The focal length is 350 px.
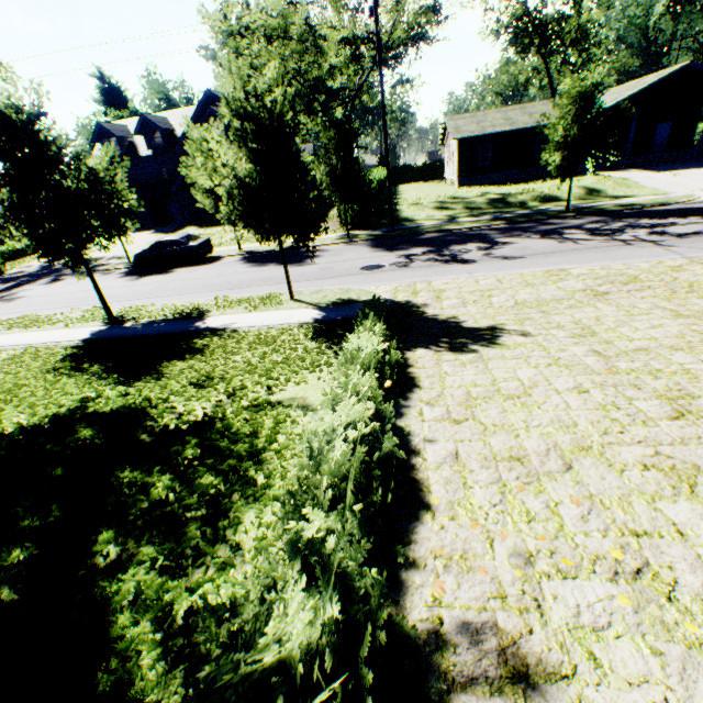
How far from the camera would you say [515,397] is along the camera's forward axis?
16.6 feet

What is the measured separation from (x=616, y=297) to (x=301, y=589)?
983 centimetres

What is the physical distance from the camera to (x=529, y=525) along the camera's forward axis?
3086 mm

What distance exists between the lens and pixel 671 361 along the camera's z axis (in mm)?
5449

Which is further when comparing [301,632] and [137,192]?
[137,192]

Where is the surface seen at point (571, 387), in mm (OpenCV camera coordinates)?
(3206, 520, 5117)

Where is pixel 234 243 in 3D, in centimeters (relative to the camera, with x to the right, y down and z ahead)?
(-877, -811, 2634)

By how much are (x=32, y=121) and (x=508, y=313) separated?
14018mm

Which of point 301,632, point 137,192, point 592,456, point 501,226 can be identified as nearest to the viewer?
point 301,632

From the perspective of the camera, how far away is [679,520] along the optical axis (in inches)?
117

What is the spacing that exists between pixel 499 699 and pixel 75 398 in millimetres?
7836

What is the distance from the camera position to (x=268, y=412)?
5.25 meters

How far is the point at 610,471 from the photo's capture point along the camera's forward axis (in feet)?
11.6

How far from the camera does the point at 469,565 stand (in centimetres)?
282

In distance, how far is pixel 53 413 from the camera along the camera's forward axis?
6270mm

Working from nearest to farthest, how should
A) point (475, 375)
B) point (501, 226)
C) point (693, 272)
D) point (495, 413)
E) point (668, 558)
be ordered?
point (668, 558) < point (495, 413) < point (475, 375) < point (693, 272) < point (501, 226)

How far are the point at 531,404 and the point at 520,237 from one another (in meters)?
13.4

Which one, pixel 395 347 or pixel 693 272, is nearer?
pixel 395 347

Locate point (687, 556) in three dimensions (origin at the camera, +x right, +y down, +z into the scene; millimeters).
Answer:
(2555, 1559, 2676)

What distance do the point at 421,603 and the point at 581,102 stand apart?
22.0 meters

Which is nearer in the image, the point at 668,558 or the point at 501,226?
the point at 668,558

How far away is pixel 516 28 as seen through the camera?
49.2 m

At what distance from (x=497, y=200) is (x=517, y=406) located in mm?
24633
